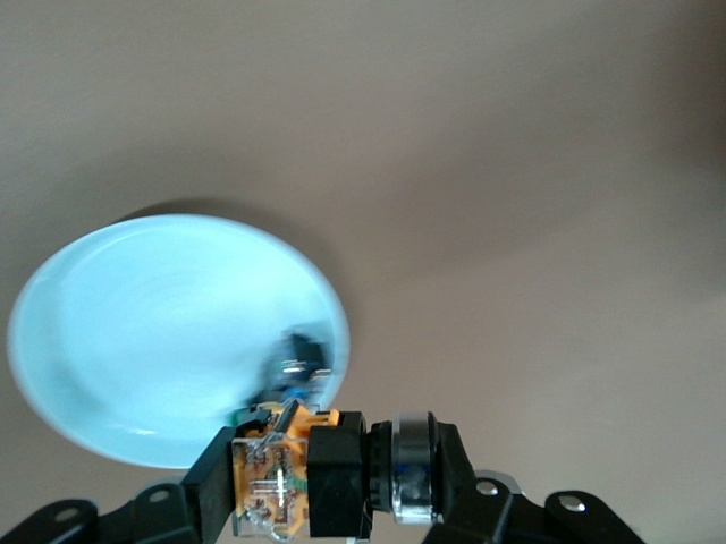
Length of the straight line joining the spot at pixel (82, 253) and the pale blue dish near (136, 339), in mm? 64mm
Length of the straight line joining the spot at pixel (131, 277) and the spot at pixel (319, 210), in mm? 115mm
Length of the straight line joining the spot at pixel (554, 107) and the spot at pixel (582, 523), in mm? 237mm
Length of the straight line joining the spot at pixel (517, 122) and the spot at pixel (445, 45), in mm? 64mm
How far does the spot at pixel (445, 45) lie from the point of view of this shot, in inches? 9in
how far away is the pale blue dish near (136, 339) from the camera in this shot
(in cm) 27cm
